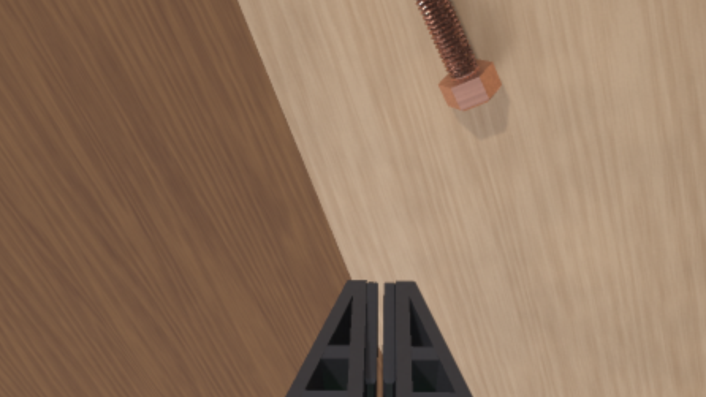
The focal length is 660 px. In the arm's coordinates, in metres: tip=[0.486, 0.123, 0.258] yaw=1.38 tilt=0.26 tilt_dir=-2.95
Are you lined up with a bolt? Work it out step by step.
Bolt: at (461, 62)
Where the gripper would land: (426, 20)
Error right in the picture ≈ 0.014 m
Error up in the picture ≈ -0.010 m
Picture right, in the arm's axes = (cos(yaw), sin(yaw)) = (cos(1.38), sin(1.38)) = (0.190, 0.982)
Picture up, in the arm's axes = (-sin(yaw), cos(yaw)) = (-0.982, 0.190)
Move = error right × picture right + error up × picture up = 0.014 × (0.190, 0.982) + (-0.010) × (-0.982, 0.190) = (0.012, 0.012) m
Target = tip + move = (0.486, 0.123) + (0.012, 0.012) = (0.498, 0.135) m
Length of the move = √(0.012² + 0.012²) = 0.017 m
Lined up (within 0.02 m)? 0.017 < 0.02, so yes
